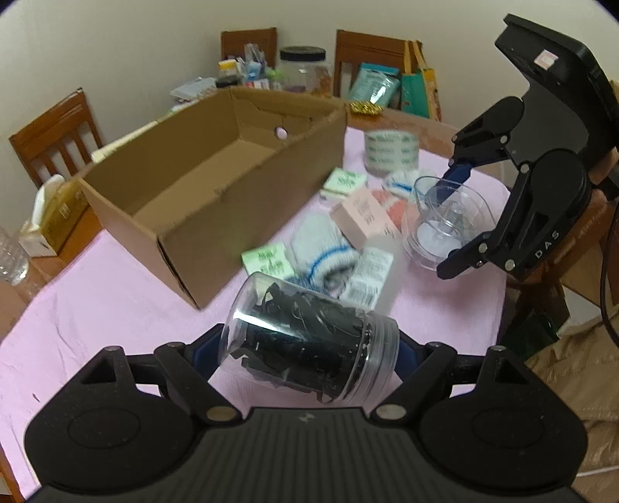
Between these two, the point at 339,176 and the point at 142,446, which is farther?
the point at 339,176

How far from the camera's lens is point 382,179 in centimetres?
38.3

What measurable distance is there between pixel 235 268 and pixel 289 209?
91 mm

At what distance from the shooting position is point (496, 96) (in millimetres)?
781

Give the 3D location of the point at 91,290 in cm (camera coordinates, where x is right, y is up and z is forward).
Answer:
(-25.9, -3.5, 27.6)

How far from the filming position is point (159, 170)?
36.2cm

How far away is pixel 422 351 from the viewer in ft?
0.331

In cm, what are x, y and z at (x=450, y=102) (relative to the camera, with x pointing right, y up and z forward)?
(58.0, 63.8, 92.1)

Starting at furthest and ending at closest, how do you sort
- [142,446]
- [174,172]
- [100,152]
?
1. [100,152]
2. [174,172]
3. [142,446]

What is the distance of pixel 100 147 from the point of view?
3.071ft

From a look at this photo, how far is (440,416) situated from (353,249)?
0.227 meters

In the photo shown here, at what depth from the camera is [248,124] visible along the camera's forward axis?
17.08 inches

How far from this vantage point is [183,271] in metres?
0.218

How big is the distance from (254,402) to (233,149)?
0.392m

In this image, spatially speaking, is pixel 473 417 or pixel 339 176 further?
pixel 339 176

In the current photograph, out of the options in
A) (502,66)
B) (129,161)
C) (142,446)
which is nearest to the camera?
(142,446)

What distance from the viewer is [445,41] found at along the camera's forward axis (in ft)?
2.418

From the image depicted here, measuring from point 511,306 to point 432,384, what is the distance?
3.441 feet

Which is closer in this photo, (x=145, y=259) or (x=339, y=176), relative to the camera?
(x=145, y=259)

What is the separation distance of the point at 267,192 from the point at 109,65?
1.229 metres

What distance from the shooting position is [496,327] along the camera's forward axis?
236mm

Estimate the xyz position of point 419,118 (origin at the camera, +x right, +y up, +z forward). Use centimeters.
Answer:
(24.8, 31.0, 53.6)

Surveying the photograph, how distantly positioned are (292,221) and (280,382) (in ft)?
0.783
